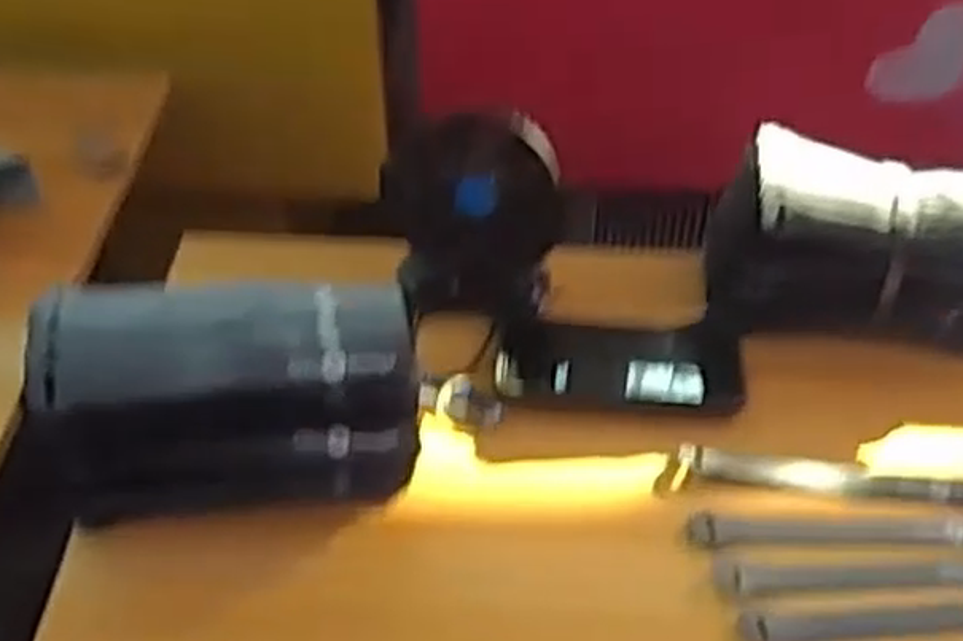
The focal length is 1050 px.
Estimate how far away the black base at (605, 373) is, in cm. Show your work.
Edge pixels: (493, 365), (742, 370)
Actual size ~ 16.7 cm
Apparent size = sqrt((742 - 493)**2 + (370 - 365)**2) = 249 px
Distance from the camera = focal length * actual size / apparent size = 1050 * 16.7 / 249 = 70.4 cm
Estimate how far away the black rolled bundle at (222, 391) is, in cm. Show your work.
Edge pixels: (25, 413), (417, 378)
Actual size ~ 22.7 cm
Apparent size = sqrt((417 - 25)**2 + (413 - 378)**2) = 394 px
Distance from the camera = focal length * actual size / apparent size = 1050 * 22.7 / 394 = 60.5 cm
